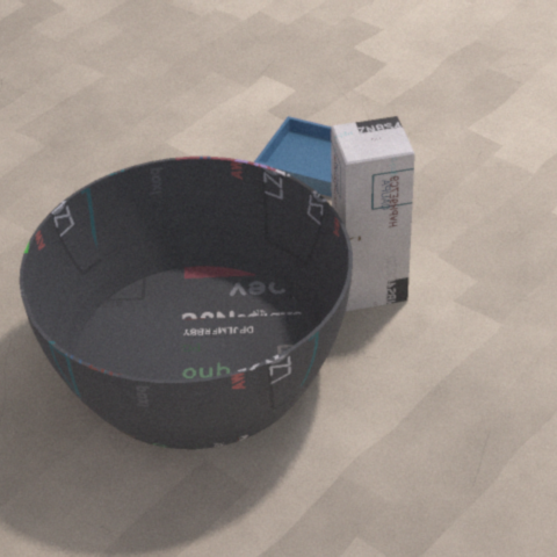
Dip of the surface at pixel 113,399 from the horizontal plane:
80°
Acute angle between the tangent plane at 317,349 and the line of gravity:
9°
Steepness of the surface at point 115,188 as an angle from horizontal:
85°
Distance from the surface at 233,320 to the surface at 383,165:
0.11 m
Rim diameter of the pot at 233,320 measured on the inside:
0.14 m
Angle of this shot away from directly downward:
47°
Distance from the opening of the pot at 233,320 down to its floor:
0.06 m
